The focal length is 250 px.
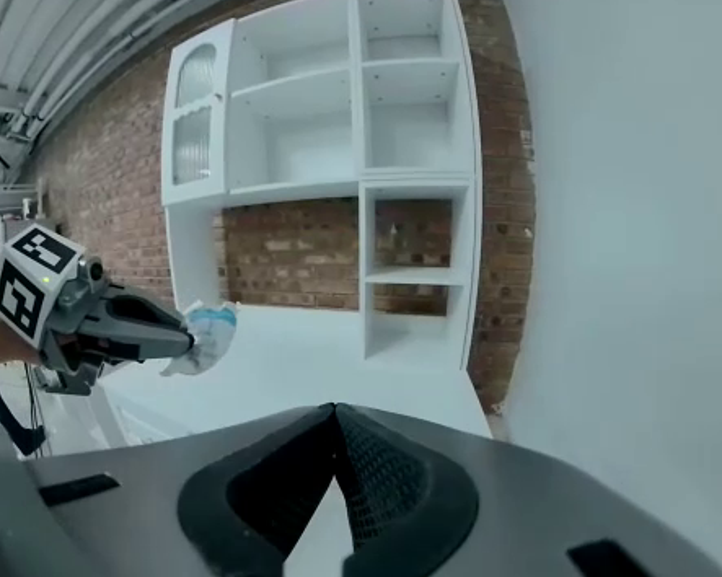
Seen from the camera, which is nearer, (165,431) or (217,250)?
(165,431)

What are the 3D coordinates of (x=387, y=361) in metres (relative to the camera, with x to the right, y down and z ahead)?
(0.077, 0.209, 0.695)

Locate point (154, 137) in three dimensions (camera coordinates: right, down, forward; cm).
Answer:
(-114.1, -85.5, 96.1)

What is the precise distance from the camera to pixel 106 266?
4.068 ft

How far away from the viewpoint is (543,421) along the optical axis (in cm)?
67.6

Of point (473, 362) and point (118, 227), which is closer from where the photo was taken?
point (473, 362)

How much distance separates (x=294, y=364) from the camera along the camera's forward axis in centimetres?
67.8

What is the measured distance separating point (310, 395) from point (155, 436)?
0.39m

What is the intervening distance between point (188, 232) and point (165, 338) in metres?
0.85

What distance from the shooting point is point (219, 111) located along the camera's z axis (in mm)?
580

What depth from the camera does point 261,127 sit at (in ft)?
2.53

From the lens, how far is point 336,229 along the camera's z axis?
93.7 centimetres

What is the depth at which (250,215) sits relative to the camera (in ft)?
3.23

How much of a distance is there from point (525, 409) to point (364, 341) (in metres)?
0.71

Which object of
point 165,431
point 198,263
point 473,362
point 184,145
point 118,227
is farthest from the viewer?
point 118,227

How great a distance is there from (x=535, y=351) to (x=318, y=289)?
0.87 meters

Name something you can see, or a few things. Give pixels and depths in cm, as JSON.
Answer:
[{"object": "wad", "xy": [206, 331], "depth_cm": 21.1}]

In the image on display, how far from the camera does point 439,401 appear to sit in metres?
0.53
